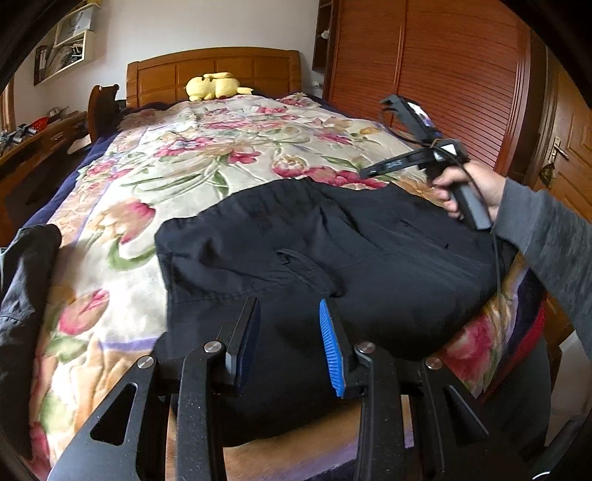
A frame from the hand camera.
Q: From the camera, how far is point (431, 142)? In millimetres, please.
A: 225 mm
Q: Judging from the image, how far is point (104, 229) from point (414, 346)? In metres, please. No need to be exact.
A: 0.46 m
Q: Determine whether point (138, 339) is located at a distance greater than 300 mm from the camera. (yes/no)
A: no
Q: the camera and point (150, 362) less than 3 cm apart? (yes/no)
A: no
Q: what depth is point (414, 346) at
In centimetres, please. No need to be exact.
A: 16 cm
